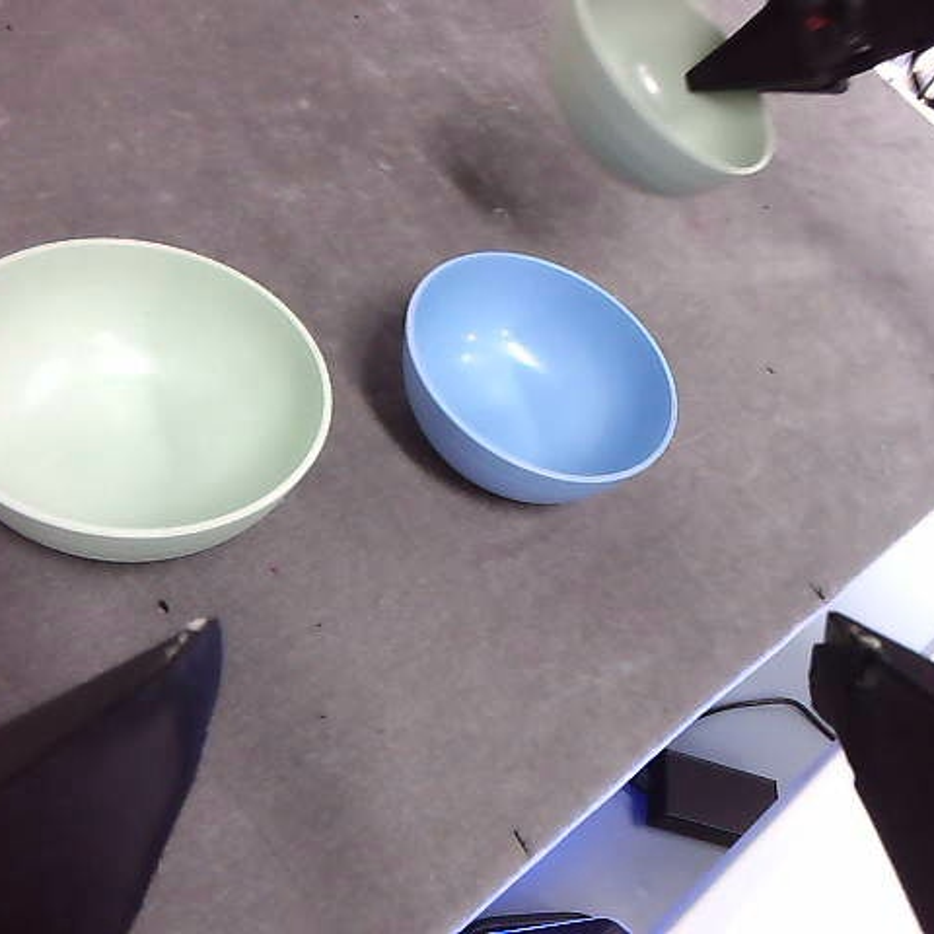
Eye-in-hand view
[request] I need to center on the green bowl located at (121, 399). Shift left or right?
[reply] Left, as far as I can tell.
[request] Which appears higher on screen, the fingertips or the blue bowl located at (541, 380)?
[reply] The blue bowl located at (541, 380) is higher in the photo.
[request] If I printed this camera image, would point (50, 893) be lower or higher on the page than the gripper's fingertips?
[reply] Point (50, 893) is lower in the camera image.
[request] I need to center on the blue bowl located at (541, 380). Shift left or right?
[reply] Right, as far as I can tell.
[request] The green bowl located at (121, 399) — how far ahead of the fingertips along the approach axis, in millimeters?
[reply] 243 mm forward.
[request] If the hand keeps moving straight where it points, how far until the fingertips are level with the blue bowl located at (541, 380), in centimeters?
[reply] Approx. 34.5 cm.
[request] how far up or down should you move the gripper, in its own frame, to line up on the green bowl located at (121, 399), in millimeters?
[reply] Move the gripper 32 mm down.
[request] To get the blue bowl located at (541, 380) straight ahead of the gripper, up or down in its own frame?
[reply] It's down in the gripper's frame.
